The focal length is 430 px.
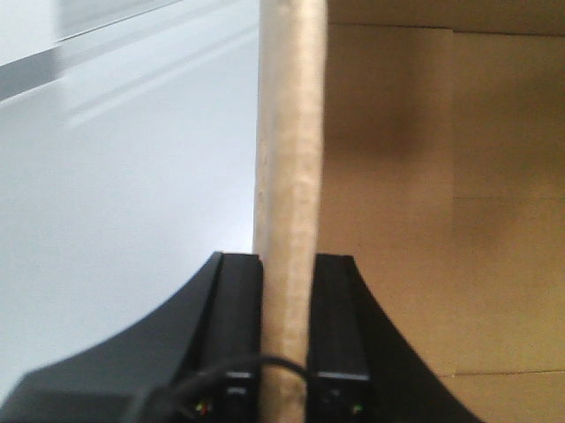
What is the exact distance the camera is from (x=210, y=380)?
0.07 metres

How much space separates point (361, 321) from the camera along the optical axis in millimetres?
89

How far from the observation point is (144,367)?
66 millimetres

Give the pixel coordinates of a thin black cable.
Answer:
(222, 374)

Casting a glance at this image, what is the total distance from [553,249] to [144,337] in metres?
0.36

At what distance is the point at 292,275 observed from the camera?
9.4 cm

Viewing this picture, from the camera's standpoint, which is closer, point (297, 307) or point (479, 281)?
point (297, 307)

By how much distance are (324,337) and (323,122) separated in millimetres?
264

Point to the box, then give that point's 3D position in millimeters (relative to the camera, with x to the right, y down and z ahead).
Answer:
[398,221], at (93, 23, 321)

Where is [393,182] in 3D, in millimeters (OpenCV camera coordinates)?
(89, -6, 323)

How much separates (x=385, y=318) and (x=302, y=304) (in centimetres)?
1.8

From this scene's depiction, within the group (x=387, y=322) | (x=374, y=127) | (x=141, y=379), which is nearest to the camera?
(x=141, y=379)

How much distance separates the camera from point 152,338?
75mm

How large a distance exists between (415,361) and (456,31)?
0.33m

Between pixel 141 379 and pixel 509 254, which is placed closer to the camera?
pixel 141 379

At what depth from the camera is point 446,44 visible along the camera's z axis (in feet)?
1.11

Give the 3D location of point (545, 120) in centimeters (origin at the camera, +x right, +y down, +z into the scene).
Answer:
(21.5, -5.5, 34.6)

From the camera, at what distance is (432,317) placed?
321 mm

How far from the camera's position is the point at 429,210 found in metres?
0.33
